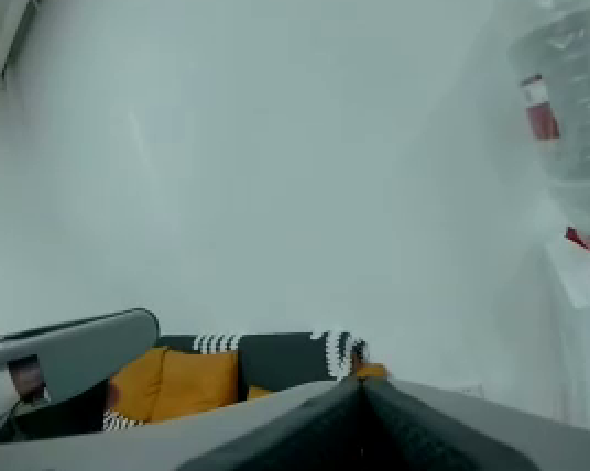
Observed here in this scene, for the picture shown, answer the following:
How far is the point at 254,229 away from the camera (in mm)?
1078

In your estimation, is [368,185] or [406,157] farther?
[368,185]

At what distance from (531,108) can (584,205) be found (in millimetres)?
175

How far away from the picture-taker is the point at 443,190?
2.302ft

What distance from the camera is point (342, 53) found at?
731mm

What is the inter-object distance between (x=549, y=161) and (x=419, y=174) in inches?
12.87

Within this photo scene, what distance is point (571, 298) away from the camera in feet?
1.24

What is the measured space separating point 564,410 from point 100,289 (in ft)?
7.59

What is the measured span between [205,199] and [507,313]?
1003 mm

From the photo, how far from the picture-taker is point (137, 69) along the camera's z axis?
118.5 cm

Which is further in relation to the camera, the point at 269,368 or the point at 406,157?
the point at 269,368

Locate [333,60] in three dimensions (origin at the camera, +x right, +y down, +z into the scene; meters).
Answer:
(0.083, -0.431, 0.750)

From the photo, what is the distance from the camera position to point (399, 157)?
737 mm

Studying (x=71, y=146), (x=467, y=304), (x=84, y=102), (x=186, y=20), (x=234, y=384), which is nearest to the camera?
(x=467, y=304)

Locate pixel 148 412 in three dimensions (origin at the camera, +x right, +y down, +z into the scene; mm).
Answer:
(-677, 788, 1396)

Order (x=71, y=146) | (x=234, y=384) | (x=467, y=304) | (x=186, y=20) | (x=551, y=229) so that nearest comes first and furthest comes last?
(x=551, y=229), (x=467, y=304), (x=186, y=20), (x=234, y=384), (x=71, y=146)

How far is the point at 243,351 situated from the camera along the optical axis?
1242mm

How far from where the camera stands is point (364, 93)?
0.73m

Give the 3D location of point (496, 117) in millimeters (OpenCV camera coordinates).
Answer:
(413, -248, 582)

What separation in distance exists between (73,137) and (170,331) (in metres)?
1.12

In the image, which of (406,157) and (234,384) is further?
(234,384)

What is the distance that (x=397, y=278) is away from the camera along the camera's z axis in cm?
84.9

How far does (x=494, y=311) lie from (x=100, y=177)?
5.688ft
